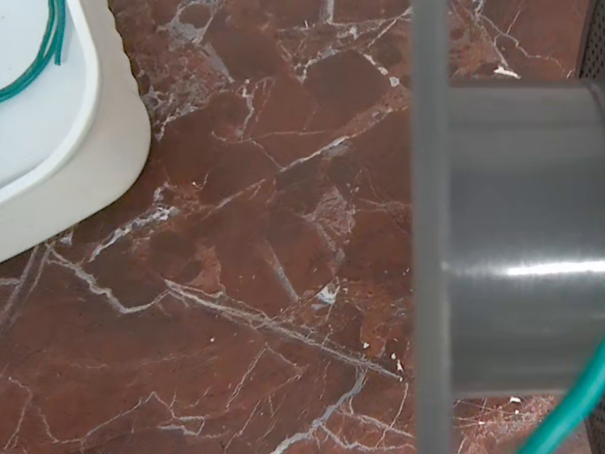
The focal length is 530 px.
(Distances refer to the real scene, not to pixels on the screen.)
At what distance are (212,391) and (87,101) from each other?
14.4cm

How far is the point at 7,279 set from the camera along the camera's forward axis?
0.351 meters

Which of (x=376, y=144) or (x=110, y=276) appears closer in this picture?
(x=376, y=144)

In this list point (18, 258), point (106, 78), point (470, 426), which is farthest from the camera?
point (18, 258)

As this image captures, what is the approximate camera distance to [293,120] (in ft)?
1.048

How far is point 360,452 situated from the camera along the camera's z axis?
0.262m

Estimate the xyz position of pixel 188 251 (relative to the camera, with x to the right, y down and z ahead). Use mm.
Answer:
(-58, 14, 320)

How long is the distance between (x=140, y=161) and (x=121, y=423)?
133mm

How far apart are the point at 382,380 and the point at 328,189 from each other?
0.102 metres

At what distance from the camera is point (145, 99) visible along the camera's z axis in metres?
0.354

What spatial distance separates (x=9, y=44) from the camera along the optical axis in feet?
1.273

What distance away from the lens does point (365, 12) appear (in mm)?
322

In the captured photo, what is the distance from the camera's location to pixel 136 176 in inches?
13.11

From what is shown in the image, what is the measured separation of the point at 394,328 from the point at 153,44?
0.223 metres

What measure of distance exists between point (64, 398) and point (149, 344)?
0.052 m

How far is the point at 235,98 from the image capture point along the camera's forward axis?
33.5cm

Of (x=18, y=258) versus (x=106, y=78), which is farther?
(x=18, y=258)

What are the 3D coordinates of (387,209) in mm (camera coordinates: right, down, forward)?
(48, -9, 288)

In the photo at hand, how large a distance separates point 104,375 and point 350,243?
14.7cm

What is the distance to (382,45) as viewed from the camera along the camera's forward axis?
31.3 centimetres

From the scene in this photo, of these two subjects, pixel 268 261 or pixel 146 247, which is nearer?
pixel 268 261

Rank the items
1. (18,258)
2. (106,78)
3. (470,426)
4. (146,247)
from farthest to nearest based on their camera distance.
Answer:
(18,258) → (146,247) → (106,78) → (470,426)

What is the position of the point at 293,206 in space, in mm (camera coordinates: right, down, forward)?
(-2, -10, 306)
